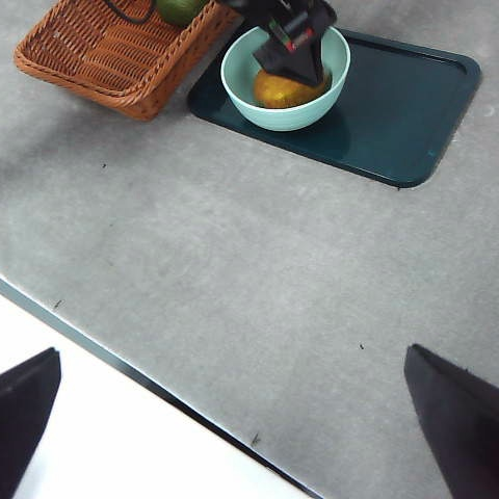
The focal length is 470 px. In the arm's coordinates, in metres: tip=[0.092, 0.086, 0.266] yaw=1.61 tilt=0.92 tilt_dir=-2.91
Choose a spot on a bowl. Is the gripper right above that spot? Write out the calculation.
Bowl: at (240, 78)
Where the gripper would land: (319, 463)
Gap right in the picture ≈ -0.043 m
Gap up in the picture ≈ 0.341 m
Picture right, in the arm's axes = (cos(yaw), sin(yaw)) = (cos(1.61), sin(1.61)) = (-0.039, 0.999)
Picture up, in the arm's axes = (-sin(yaw), cos(yaw)) = (-0.999, -0.039)
Move = gap right * picture right + gap up * picture up = -0.043 * (-0.039, 0.999) + 0.341 * (-0.999, -0.039) = (-0.339, -0.056) m
Target = tip + move = (0.092, 0.086) + (-0.339, -0.056) = (-0.247, 0.030) m
Distance to move = sqrt((-0.339)^2 + (-0.056)^2) = 0.344 m
Lined up (within 0.02 m)? 0.344 >= 0.02, so no
